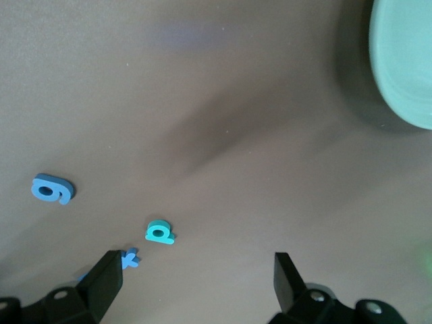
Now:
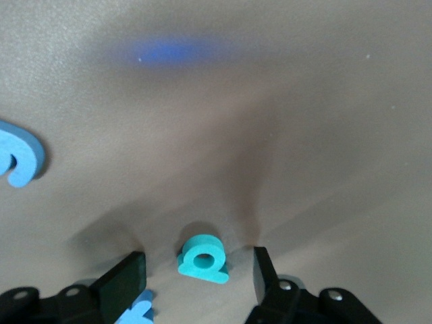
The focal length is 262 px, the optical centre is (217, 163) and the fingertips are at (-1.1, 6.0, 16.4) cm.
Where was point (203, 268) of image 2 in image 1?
[158, 237]
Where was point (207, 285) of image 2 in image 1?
[162, 245]
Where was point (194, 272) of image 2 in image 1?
[154, 238]
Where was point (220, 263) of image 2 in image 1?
[167, 234]
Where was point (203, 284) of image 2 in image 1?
[160, 244]
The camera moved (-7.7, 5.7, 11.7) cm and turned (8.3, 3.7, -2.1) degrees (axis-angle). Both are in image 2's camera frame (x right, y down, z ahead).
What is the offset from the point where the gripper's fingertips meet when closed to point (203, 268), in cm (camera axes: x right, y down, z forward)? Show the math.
Same point in image 1: (158, 237)
Lens distortion: small
With the camera's turn undone = (158, 237) rotated by (-8.3, -3.7, 2.1) degrees = (133, 279)
Parallax in x = 133 - 203 = -70 px
Pixels from centre = 133 - 217 = -84 px
Depth = (focal length * move right - pixels from centre * move ahead) / parallax = (262 * (-7.7) - (-84) * 11.7) / (-70) = (-2017.4 - (-982.8)) / (-70) = -1034.6 / (-70) = 14.8 cm
Right of the camera = (x - centre x) * depth / focal length = (203 - 217) * 14.8 / 262 = -0.8 cm
Down from the camera = (y - centre y) * depth / focal length = (268 - 163) * 14.8 / 262 = 5.9 cm
Offset = (right, down, depth) - fingertips = (-0.8, 5.9, 14.8) - (-1.1, 6.0, 16.4) = (0.3, -0.1, -1.6) cm
Between the fingers? yes
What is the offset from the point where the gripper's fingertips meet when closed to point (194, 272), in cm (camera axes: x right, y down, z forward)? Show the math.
Same point in image 1: (154, 238)
Lens distortion: small
With the camera's turn undone = (154, 238) rotated by (-8.3, -3.7, 2.1) degrees = (128, 280)
Parallax in x = 128 - 194 = -66 px
Pixels from centre = 128 - 217 = -89 px
Depth = (focal length * move right - pixels from centre * move ahead) / parallax = (262 * (-7.7) - (-89) * 11.7) / (-66) = (-2017.4 - (-1041.3)) / (-66) = -976.1 / (-66) = 14.8 cm
Right of the camera = (x - centre x) * depth / focal length = (194 - 217) * 14.8 / 262 = -1.3 cm
Down from the camera = (y - centre y) * depth / focal length = (272 - 163) * 14.8 / 262 = 6.2 cm
Offset = (right, down, depth) - fingertips = (-1.3, 6.2, 14.8) - (-1.1, 6.0, 16.4) = (-0.2, 0.2, -1.6) cm
Between the fingers? yes
